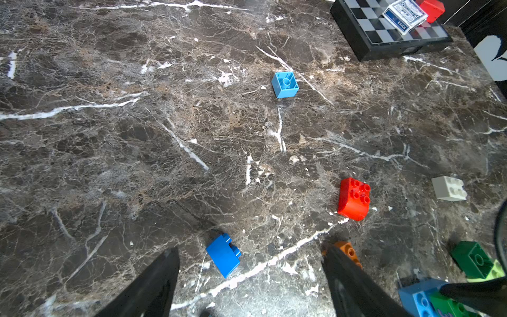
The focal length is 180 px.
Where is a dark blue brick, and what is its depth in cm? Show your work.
Location: (223, 255)
Opposite edges: (214, 240), (235, 268)
Apparent size = sqrt((235 - 214)**2 + (268 - 240)**2) = 35 px
Real size ~ 3.2 cm
Depth = focal length * real size / apparent size = 180 * 3.2 / 35 = 16.5 cm
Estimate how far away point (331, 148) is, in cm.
28.2
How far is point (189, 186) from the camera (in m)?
0.219
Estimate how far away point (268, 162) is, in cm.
25.1
